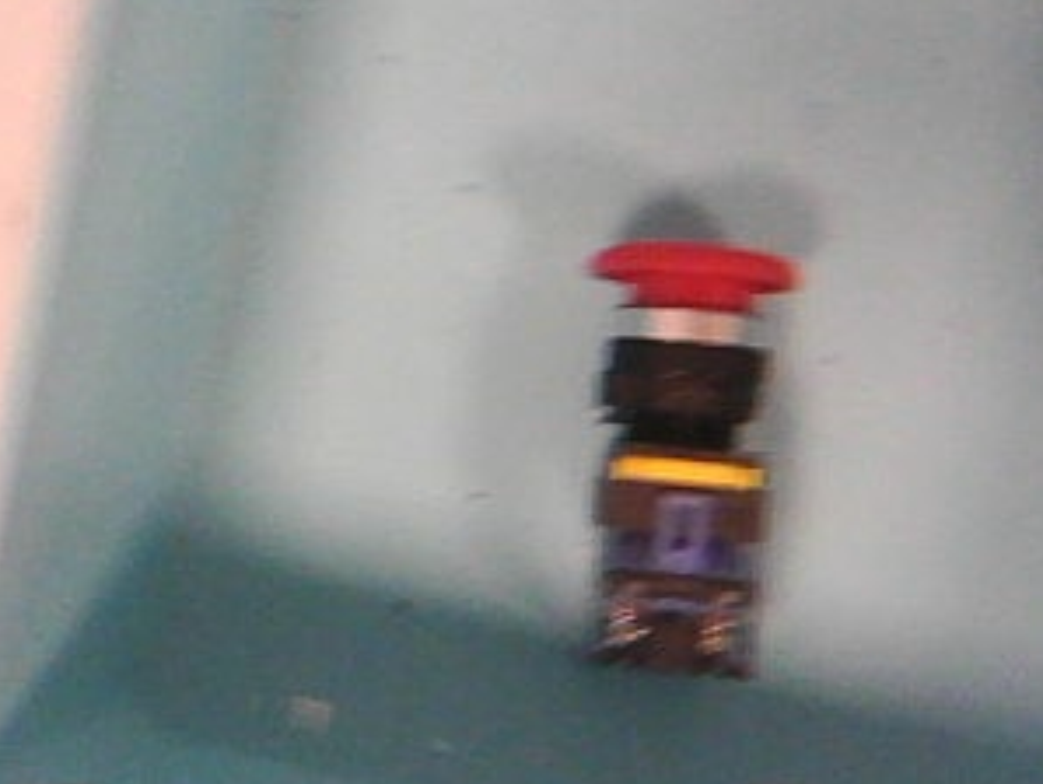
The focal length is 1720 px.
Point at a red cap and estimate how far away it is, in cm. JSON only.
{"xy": [666, 271], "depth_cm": 30.4}
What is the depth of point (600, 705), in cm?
34.3
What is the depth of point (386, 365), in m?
0.35
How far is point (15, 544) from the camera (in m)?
0.26
